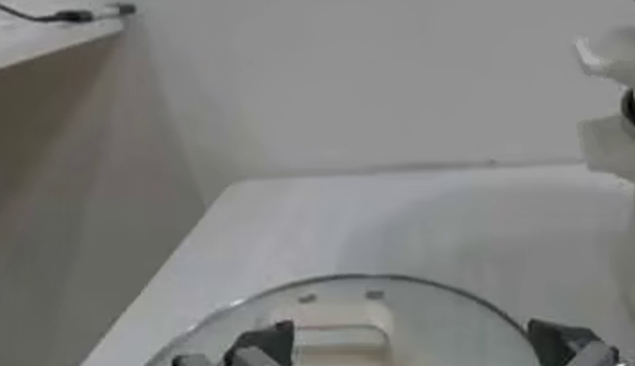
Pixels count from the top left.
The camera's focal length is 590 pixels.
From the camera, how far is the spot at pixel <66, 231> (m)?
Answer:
0.853 m, roughly.
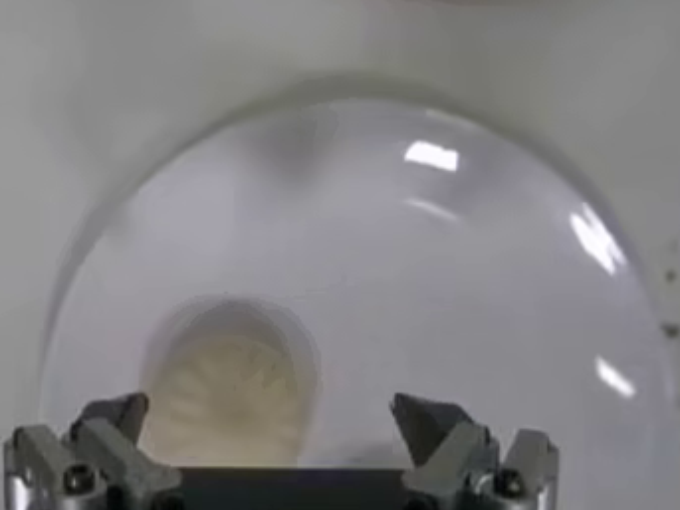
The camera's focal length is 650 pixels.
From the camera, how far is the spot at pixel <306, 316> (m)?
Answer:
0.337 m, roughly.
